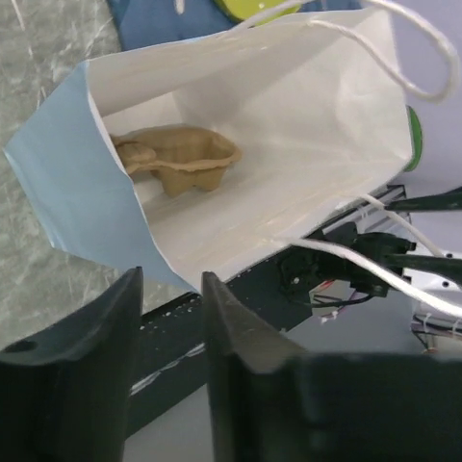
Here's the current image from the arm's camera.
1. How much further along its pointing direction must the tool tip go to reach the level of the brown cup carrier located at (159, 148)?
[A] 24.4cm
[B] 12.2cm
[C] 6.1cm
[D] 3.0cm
A
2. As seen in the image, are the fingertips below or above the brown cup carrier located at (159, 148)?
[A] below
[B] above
A
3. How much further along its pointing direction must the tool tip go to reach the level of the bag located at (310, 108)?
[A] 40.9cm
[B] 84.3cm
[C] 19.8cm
C
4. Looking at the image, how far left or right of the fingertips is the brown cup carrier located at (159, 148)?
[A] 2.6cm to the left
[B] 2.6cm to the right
A
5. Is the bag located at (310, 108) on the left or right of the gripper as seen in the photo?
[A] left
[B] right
B
